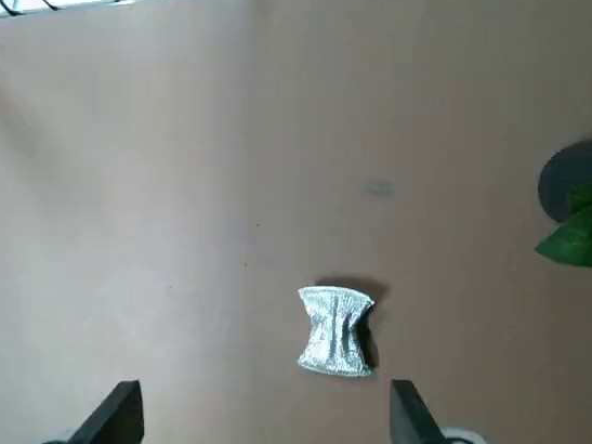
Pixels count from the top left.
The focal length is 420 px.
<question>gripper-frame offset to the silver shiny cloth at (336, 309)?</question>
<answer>In the end effector's own frame, reaching the silver shiny cloth at (336, 309) takes a move of 6.1cm right, 7.6cm down and 36.1cm forward.</answer>
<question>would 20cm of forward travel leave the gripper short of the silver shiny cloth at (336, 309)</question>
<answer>yes</answer>
